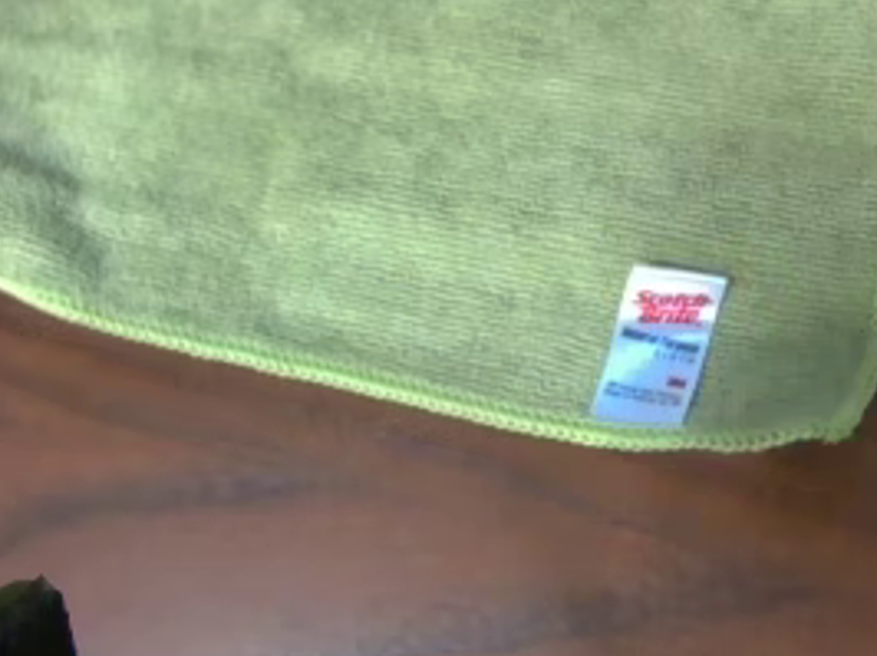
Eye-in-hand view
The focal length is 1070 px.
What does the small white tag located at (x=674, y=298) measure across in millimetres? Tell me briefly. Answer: Around 20 mm, I'd say.
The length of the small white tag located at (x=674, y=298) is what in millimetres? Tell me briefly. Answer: close to 34 mm
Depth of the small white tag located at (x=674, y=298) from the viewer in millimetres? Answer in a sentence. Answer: Its depth is about 237 mm.
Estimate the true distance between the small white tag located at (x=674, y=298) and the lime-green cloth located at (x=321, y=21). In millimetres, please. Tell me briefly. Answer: About 113 mm.
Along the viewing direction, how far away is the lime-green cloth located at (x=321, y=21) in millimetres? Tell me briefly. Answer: Somewhere near 266 mm.
